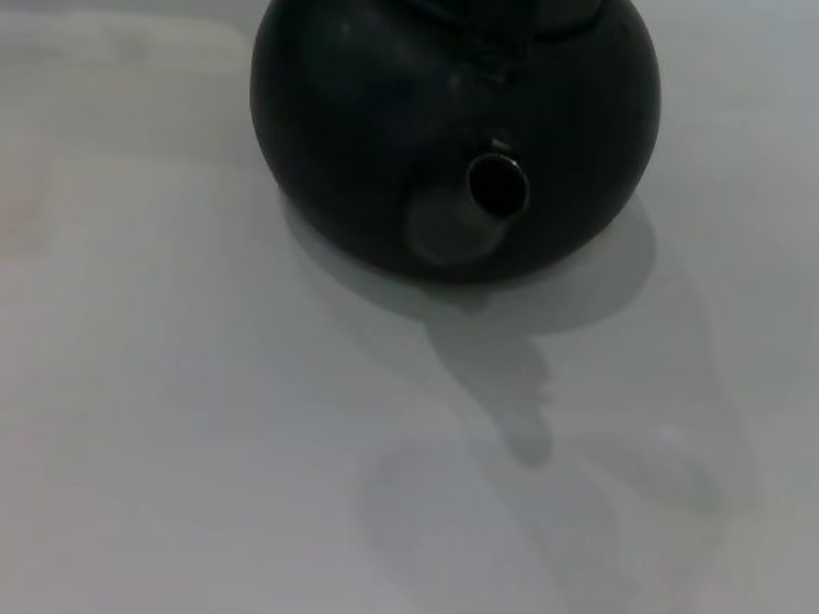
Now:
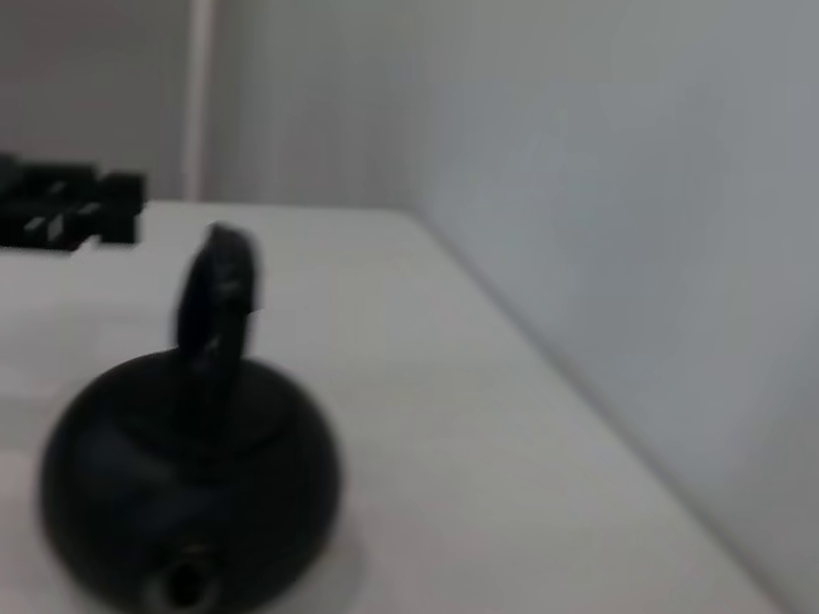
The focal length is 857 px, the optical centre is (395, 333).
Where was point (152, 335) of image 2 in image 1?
out of view
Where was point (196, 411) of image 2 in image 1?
out of view
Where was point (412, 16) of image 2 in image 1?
out of view
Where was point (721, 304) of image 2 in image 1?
out of view
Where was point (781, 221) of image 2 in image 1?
out of view
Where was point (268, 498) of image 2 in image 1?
[575, 112]
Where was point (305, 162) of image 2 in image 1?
out of view
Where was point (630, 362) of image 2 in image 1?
out of view
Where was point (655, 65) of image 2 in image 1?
out of view
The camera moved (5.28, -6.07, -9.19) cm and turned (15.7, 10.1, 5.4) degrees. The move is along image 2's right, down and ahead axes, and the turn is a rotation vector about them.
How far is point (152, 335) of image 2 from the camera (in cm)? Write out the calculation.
Same point in image 1: out of view, so can't triangulate
Depth by eye ≈ 55.3 cm
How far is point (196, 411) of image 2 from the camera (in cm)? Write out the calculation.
Same point in image 1: out of view, so can't triangulate
Depth by eye ≈ 34.0 cm
